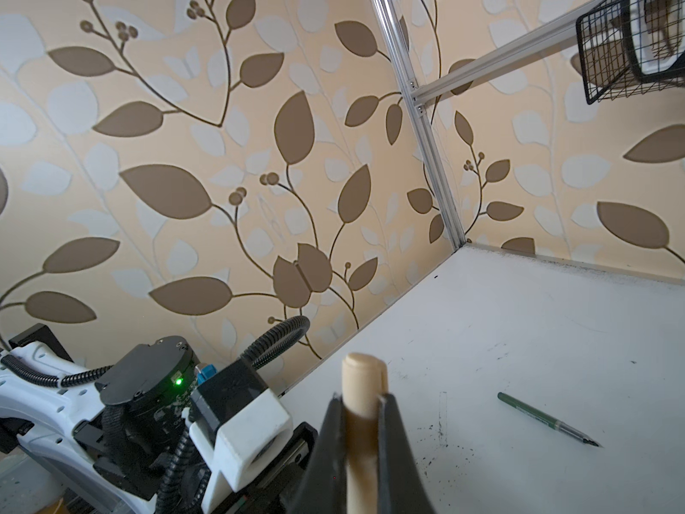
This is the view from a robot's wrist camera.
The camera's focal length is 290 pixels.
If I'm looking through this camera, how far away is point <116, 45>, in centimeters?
about 52.5 cm

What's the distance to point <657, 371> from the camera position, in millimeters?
about 357 mm

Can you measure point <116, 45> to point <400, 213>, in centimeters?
about 68.1 cm

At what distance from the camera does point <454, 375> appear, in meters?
about 0.502 m

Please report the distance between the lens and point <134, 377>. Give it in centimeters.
about 21.5 cm

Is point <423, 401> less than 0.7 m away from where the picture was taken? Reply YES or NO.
YES

